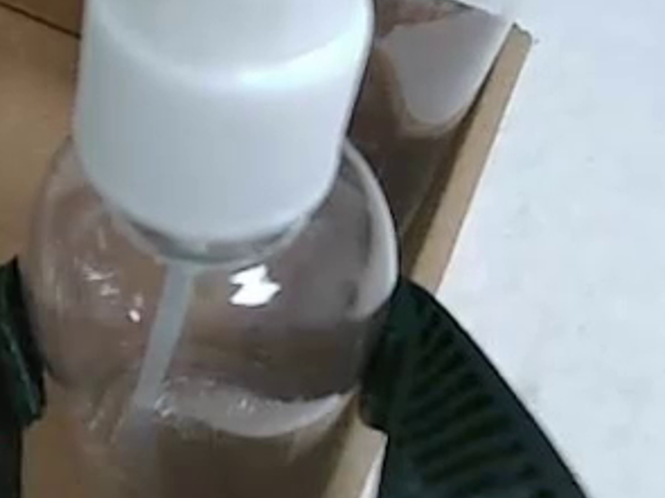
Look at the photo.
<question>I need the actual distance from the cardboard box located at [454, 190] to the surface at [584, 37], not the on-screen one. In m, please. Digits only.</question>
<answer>0.116</answer>
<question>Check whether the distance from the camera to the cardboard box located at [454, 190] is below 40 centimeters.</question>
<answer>Yes</answer>
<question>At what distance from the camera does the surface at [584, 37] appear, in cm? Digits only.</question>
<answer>27.7</answer>
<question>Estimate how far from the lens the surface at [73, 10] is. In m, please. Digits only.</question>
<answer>0.246</answer>
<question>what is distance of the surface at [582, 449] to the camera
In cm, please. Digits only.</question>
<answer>21.1</answer>
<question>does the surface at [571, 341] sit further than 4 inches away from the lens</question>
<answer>Yes</answer>
